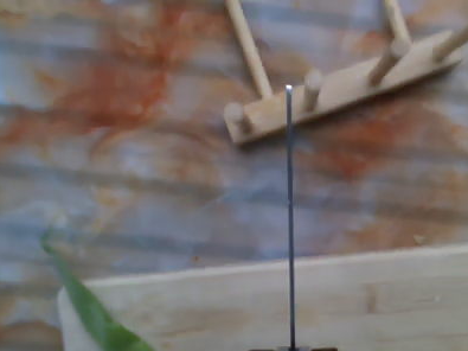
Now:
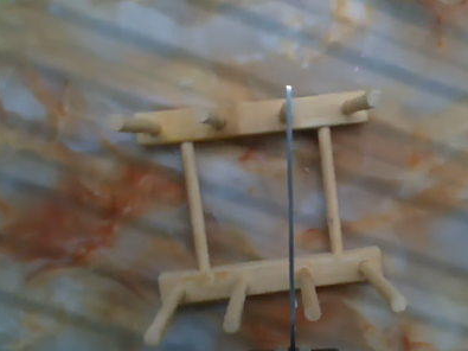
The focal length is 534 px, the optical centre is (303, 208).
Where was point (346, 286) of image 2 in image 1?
[422, 85]
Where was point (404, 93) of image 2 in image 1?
out of view
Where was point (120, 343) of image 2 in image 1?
[200, 200]
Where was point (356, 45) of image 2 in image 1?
out of view
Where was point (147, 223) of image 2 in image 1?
[198, 65]
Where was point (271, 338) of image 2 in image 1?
[355, 162]
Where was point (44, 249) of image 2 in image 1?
[101, 116]
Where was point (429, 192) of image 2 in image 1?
out of view
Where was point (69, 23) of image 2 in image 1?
out of view
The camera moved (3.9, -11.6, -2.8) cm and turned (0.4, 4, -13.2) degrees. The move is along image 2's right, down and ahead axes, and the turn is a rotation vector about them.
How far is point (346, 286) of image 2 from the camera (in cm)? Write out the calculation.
Same point in image 1: (422, 85)
Lens distortion: small
With the camera's turn undone = (422, 85) rotated by (-0.4, -4, 13.2) degrees = (408, 116)
Disparity in y = 116 − 286 = -170 px
Pixels from centre = 116 − 208 = -92 px
Depth = (focal length × move down − pixels from centre × move ahead) ÷ disparity = (534 × (-11.6) − (-92) × (-2.8)) ÷ (-170) = (-6194.4 − 257.6) ÷ (-170) = -6452 ÷ (-170) = 38.0 cm
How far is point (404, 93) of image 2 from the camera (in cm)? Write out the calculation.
Same point in image 1: out of view, so can't triangulate
Depth by eye ≈ 37.3 cm
